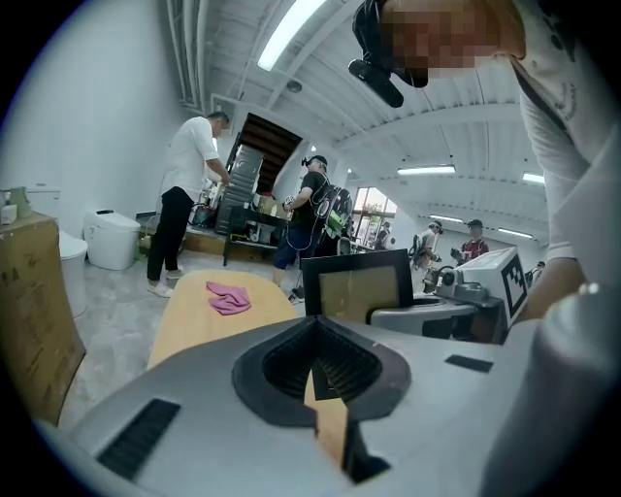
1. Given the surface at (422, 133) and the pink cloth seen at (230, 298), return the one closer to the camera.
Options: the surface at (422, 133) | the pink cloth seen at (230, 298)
the pink cloth seen at (230, 298)
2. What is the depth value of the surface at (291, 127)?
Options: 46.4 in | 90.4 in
90.4 in
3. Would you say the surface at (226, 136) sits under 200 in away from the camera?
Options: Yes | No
Yes
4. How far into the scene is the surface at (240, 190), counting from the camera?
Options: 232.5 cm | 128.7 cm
232.5 cm
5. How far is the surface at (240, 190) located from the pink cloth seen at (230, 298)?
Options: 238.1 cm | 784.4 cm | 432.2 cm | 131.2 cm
238.1 cm
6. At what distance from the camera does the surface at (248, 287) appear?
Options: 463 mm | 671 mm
671 mm
